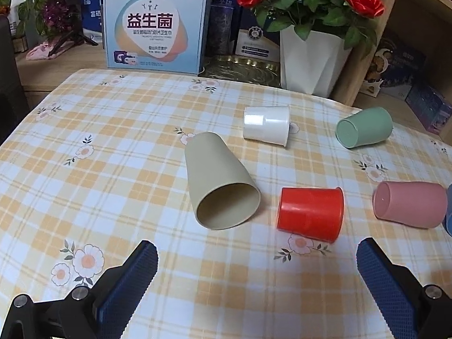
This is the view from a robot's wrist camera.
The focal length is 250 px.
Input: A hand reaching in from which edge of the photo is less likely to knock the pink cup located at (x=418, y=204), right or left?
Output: left
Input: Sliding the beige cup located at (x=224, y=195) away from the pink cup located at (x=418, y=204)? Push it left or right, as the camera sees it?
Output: left
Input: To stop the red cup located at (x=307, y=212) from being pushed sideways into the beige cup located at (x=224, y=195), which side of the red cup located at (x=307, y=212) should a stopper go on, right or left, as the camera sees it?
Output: left
